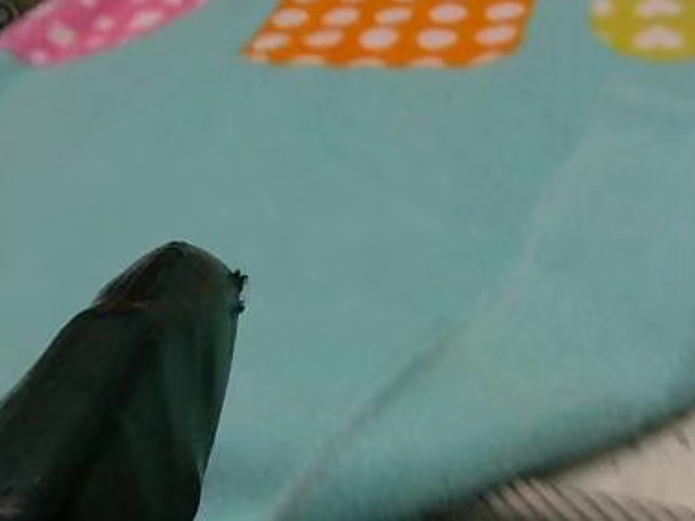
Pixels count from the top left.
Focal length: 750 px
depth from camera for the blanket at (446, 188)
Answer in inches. 10.7
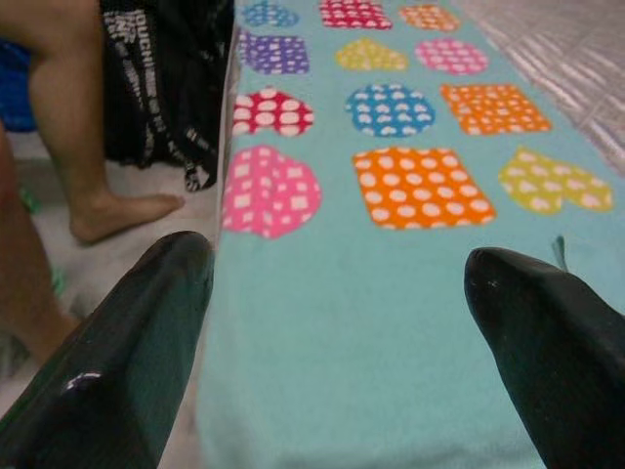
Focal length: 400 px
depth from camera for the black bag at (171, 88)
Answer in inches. 39.9
